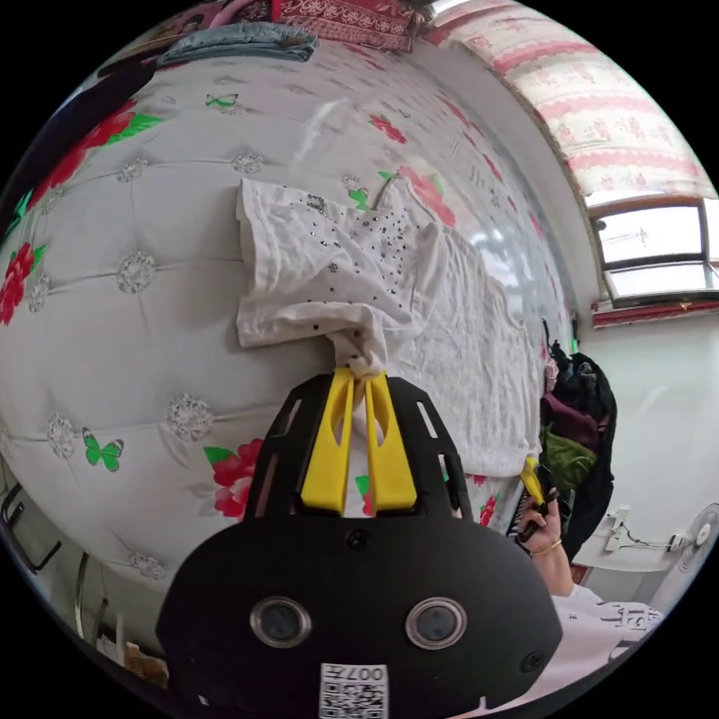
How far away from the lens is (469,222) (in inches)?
14.87

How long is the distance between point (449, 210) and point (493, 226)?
0.233 m

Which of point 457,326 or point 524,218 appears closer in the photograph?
point 457,326

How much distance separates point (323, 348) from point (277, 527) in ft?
0.507

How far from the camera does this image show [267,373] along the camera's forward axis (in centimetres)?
16.3

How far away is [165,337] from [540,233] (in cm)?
171.7

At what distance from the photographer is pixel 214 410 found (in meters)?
0.139

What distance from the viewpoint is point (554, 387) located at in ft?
1.987

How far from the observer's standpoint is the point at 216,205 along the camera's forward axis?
0.466 feet

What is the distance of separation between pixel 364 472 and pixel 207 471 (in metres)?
0.141

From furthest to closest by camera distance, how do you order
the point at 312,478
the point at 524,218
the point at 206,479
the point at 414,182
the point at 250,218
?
the point at 524,218 > the point at 414,182 > the point at 250,218 > the point at 206,479 > the point at 312,478

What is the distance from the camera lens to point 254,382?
157mm

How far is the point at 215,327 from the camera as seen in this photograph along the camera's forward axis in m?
0.144

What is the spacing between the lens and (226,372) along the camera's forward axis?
0.147 meters

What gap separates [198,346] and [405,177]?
0.366 meters

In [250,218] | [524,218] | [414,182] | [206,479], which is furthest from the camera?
[524,218]

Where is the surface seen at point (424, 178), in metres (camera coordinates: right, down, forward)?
(0.114, -0.328, 0.309)

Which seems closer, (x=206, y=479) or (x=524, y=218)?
(x=206, y=479)

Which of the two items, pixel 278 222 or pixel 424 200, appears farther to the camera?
pixel 424 200

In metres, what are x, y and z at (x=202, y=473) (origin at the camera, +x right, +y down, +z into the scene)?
(-0.119, 0.084, 0.127)

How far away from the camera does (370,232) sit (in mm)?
227

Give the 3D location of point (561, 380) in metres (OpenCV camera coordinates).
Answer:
(0.743, 0.069, 0.601)
